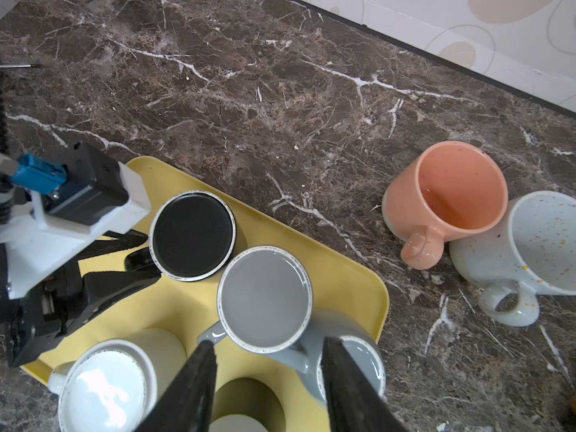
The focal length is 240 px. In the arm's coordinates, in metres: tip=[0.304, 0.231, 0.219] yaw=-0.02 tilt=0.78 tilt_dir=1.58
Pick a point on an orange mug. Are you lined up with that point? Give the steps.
Orange mug: at (446, 198)
Where the gripper would land if lowered straight down: (269, 325)
Error right in the picture ≈ 0.222 m
Error up in the picture ≈ 0.129 m
Picture right, in the arm's axes = (cos(yaw), sin(yaw)) = (cos(-0.02), sin(-0.02)) = (1.000, -0.020)
Picture up, in the arm's axes = (-sin(yaw), cos(yaw)) = (0.020, 1.000)
Move = error right · picture right + error up · picture up = 0.222 · (1.000, -0.020) + 0.129 · (0.020, 1.000) = (0.225, 0.125) m
Goal = tip + move = (0.304, 0.231) + (0.225, 0.125) = (0.529, 0.356) m
Length of the move = √(0.225² + 0.125²) = 0.257 m
Lined up (within 0.02 m)? 0.257 ≥ 0.02, so no
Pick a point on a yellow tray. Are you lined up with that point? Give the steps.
Yellow tray: at (172, 305)
Where the gripper would land if lowered straight down: (269, 325)
Error right in the picture ≈ -0.118 m
Error up in the picture ≈ 0.012 m
Picture right, in the arm's axes = (cos(yaw), sin(yaw)) = (cos(-0.02), sin(-0.02)) = (1.000, -0.020)
Picture up, in the arm's axes = (-sin(yaw), cos(yaw)) = (0.020, 1.000)
Move = error right · picture right + error up · picture up = -0.118 · (1.000, -0.020) + 0.012 · (0.020, 1.000) = (-0.118, 0.014) m
Goal = tip + move = (0.304, 0.231) + (-0.118, 0.014) = (0.186, 0.245) m
Length of the move = √((-0.118)² + 0.014²) = 0.119 m
Lined up (within 0.02 m)? 0.119 ≥ 0.02, so no
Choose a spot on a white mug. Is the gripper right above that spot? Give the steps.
White mug: at (544, 252)
Where the gripper would land if lowered straight down: (269, 325)
Error right in the picture ≈ 0.306 m
Error up in the picture ≈ 0.063 m
Picture right, in the arm's axes = (cos(yaw), sin(yaw)) = (cos(-0.02), sin(-0.02)) = (1.000, -0.020)
Picture up, in the arm's axes = (-sin(yaw), cos(yaw)) = (0.020, 1.000)
Move = error right · picture right + error up · picture up = 0.306 · (1.000, -0.020) + 0.063 · (0.020, 1.000) = (0.307, 0.057) m
Goal = tip + move = (0.304, 0.231) + (0.307, 0.057) = (0.611, 0.288) m
Length of the move = √(0.307² + 0.057²) = 0.312 m
Lined up (within 0.02 m)? 0.312 ≥ 0.02, so no
